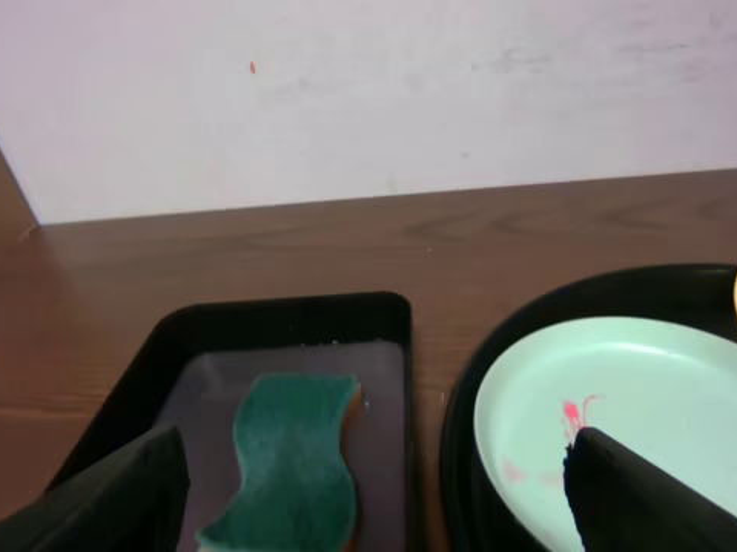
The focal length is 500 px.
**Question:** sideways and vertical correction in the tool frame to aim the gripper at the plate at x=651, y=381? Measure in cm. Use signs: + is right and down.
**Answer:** 17.1, 12.1

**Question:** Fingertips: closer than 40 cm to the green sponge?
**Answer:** yes

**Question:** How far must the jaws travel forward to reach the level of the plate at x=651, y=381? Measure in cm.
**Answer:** 17.7

